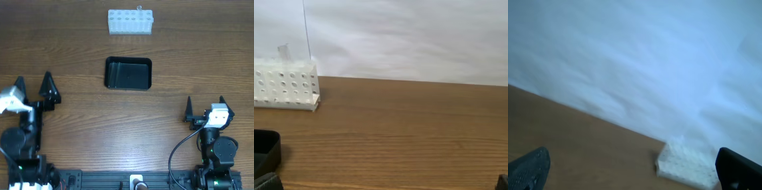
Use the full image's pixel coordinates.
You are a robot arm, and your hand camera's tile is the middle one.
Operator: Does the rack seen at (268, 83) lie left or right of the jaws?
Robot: Left.
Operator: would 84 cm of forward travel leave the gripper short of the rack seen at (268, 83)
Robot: No.
